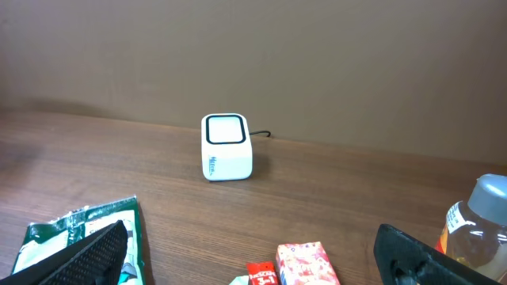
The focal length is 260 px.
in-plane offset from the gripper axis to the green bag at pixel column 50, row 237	left 10.0 inches, then down 6.8 inches
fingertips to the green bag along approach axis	6.7 inches
